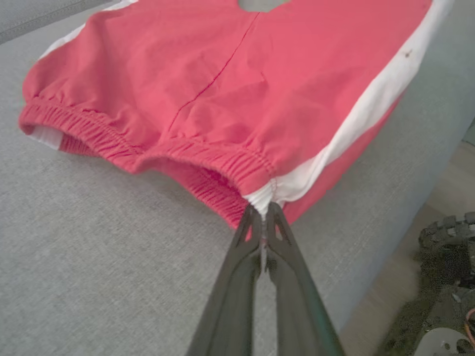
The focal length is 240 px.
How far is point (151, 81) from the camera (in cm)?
19.7
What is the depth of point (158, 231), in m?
0.160
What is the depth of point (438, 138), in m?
0.247
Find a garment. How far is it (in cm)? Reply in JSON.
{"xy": [226, 97], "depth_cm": 17.1}
